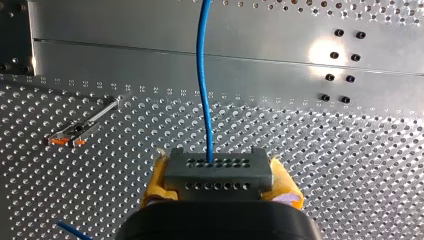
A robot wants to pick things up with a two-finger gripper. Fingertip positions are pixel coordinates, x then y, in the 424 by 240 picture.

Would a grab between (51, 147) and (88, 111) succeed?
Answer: Yes

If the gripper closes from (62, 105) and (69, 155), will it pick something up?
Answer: Yes

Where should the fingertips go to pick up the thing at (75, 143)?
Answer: [[73, 113], [76, 150]]

